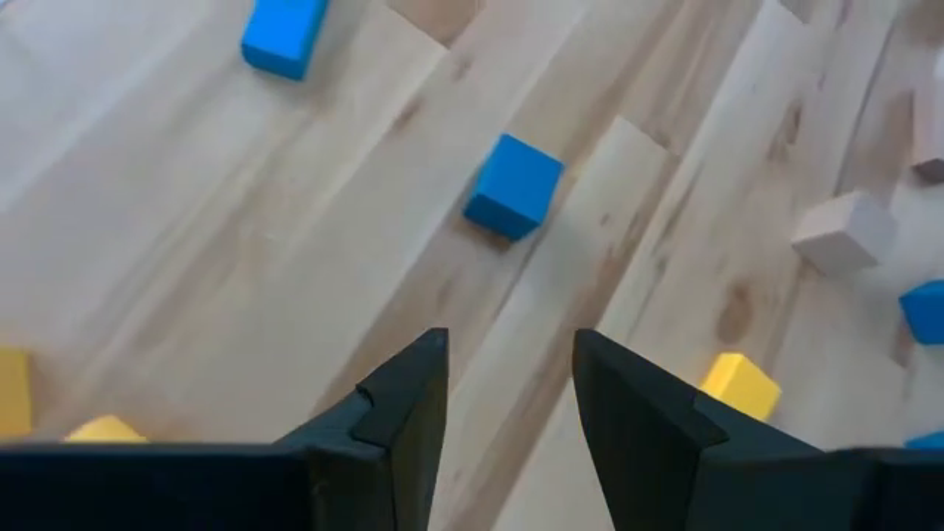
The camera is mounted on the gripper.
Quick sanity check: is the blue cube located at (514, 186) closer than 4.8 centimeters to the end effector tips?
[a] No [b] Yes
a
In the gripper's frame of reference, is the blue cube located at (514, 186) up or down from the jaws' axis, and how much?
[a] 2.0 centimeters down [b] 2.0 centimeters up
b
